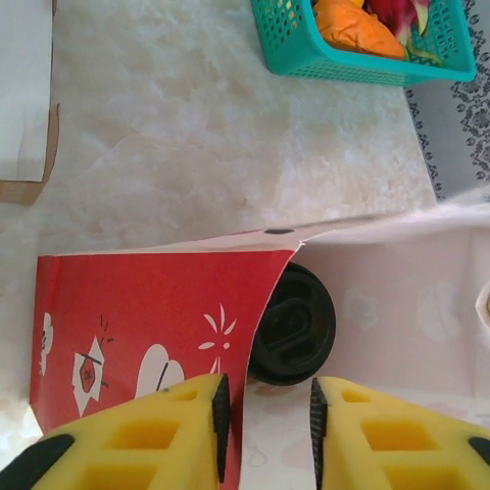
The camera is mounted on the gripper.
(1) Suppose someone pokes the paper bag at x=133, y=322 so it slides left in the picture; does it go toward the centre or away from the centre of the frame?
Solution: Away from the centre
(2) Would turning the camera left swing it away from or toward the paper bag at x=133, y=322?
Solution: Toward
